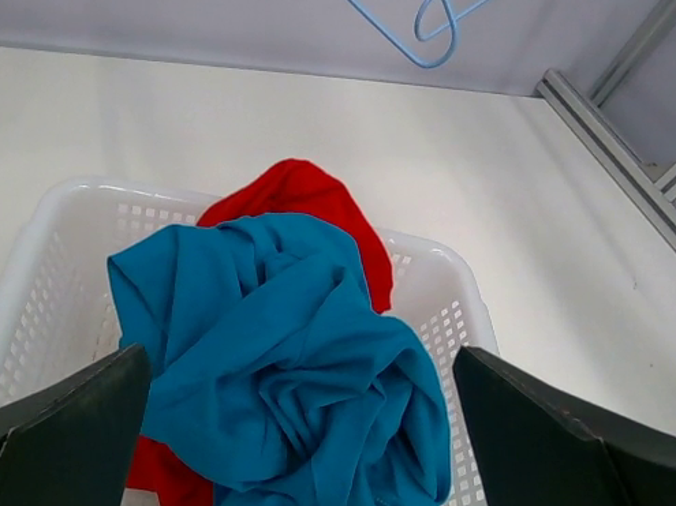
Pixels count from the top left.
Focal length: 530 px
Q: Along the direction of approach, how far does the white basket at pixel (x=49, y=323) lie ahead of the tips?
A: around 14.2 cm
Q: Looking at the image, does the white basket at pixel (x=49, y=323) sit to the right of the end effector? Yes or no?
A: no
